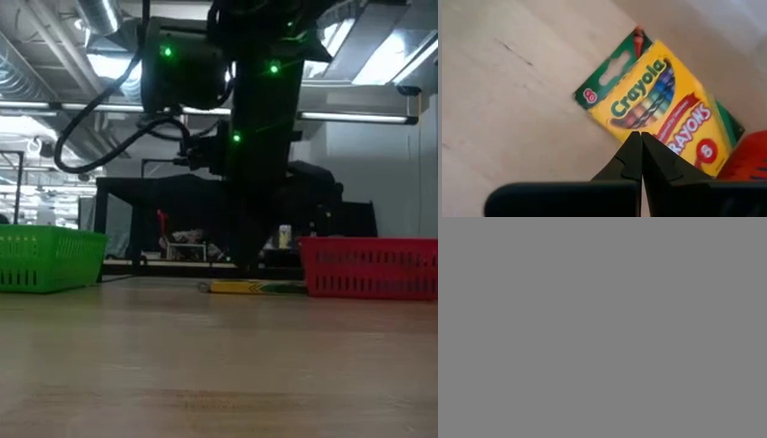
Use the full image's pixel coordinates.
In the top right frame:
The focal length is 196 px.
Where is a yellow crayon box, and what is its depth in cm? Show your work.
Pixel: (664, 115)
Opposite edges: (606, 59), (720, 169)
Apparent size = √((720 - 606)² + (169 - 59)²) = 158 px
Real size ≈ 11.2 cm
Depth = focal length × real size / apparent size = 196 × 11.2 / 158 = 13.9 cm
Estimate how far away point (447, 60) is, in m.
0.113
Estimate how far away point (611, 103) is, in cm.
12.5
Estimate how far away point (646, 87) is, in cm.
13.2
